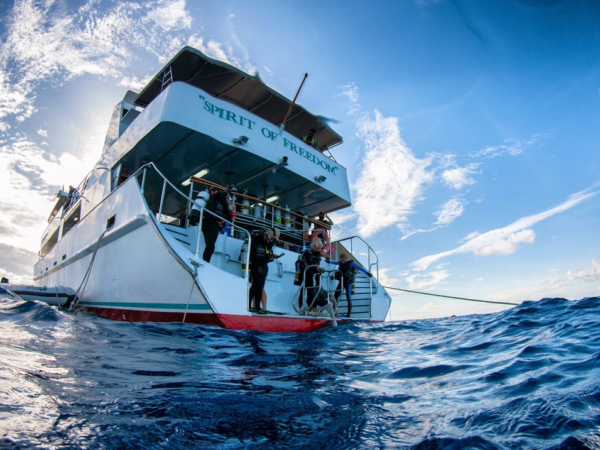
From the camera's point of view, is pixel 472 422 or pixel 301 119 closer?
pixel 472 422

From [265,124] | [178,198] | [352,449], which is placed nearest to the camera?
[352,449]

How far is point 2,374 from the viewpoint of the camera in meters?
1.82

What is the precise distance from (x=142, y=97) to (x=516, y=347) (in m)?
10.3

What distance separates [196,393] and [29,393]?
82 centimetres

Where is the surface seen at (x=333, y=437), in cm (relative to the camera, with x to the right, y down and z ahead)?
(14, 91, 154)

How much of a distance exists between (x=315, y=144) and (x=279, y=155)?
2.47m

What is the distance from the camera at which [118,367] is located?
2.55 meters

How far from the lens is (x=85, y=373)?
86.7 inches

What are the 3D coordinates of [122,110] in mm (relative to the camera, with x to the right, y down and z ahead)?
(-5157, -3335, 10130)

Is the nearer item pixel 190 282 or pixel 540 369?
pixel 540 369

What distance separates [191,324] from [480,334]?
4.03 m

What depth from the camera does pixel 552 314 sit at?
594 centimetres

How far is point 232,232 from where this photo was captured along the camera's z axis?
22.8 feet

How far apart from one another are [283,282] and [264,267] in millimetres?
1184

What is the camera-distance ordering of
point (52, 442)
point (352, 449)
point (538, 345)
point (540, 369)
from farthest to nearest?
point (538, 345) → point (540, 369) → point (352, 449) → point (52, 442)

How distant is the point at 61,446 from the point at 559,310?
283 inches

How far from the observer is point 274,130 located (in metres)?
8.90

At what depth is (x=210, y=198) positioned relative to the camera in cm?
647

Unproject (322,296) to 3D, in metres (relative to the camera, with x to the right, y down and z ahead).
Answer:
(0.47, 1.52, 7.74)

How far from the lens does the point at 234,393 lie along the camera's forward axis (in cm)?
215

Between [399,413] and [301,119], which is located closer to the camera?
[399,413]

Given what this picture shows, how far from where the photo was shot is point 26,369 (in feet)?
6.67
